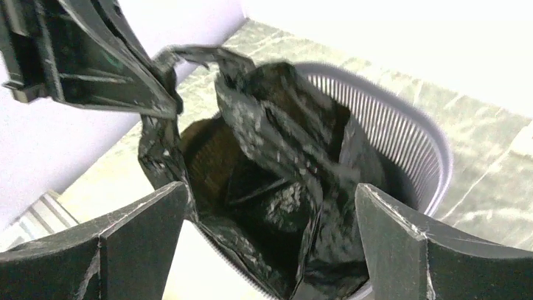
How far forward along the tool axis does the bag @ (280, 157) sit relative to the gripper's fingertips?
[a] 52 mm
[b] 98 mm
a
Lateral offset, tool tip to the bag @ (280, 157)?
Right: 4 mm
